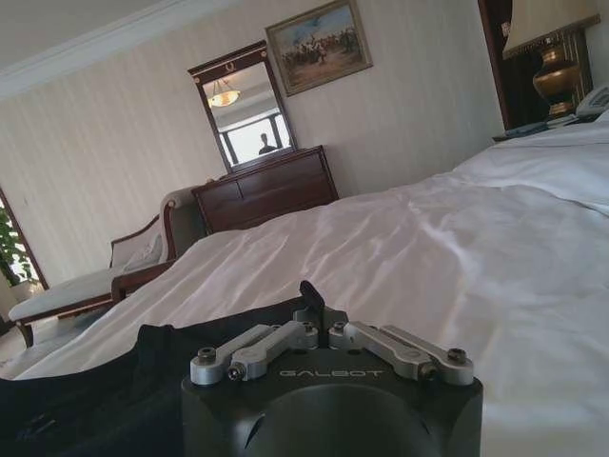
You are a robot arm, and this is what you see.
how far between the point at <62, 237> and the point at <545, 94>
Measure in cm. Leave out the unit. 429.6
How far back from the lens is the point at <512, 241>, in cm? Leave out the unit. 58.5
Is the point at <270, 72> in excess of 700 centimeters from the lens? no
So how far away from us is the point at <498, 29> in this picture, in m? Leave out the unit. 2.953
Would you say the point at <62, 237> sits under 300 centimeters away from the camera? no
